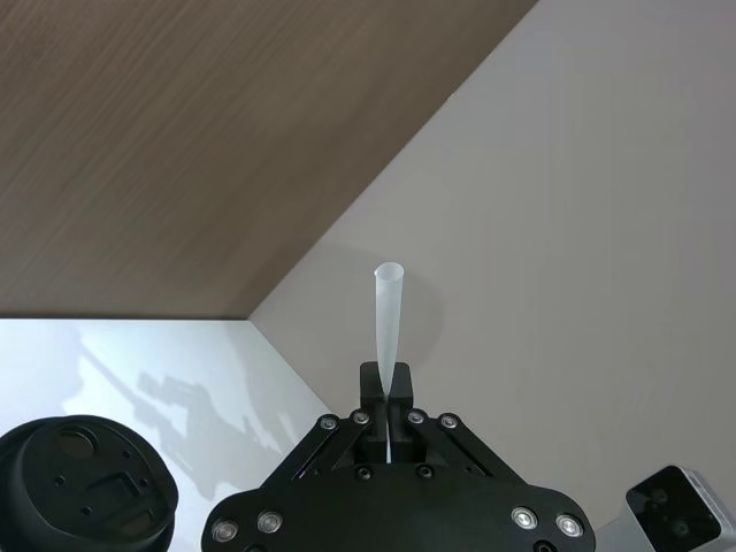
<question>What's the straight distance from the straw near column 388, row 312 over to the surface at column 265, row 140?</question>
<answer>~0.374 metres</answer>
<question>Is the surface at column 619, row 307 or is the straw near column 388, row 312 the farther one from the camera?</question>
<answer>The surface at column 619, row 307</answer>
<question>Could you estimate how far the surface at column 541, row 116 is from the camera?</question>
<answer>~0.683 metres</answer>
